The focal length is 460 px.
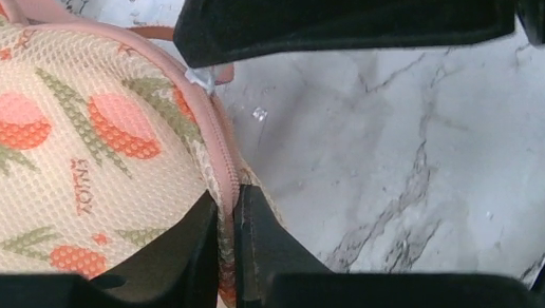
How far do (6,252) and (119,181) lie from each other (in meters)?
0.057

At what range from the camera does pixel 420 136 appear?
0.245 m

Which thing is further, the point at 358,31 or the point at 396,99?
the point at 396,99

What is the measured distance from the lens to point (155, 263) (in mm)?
83

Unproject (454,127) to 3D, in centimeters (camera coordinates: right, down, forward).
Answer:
(9.6, -1.4, 24.5)

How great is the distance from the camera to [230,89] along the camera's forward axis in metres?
0.248

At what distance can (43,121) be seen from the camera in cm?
16.2

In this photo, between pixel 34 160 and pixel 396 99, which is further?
pixel 396 99

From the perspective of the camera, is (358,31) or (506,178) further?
(506,178)

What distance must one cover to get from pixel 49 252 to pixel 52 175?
3.0 centimetres

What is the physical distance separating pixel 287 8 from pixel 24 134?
0.114 metres

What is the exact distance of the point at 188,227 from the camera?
0.104 meters

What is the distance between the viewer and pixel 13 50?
0.164 meters

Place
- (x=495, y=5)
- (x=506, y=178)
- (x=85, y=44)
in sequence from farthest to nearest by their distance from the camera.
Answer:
1. (x=506, y=178)
2. (x=85, y=44)
3. (x=495, y=5)

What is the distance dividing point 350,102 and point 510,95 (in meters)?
0.085

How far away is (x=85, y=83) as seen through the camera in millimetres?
155

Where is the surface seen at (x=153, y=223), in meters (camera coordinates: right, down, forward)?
(-0.042, 0.024, 0.160)

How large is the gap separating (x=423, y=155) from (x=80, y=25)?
17.6cm

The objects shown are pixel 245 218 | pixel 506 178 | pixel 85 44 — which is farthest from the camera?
pixel 506 178

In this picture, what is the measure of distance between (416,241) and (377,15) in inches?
6.42

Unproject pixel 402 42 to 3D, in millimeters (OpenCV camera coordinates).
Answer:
(28, -24, 100)

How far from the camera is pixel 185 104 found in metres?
0.138

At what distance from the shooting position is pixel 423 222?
240 mm
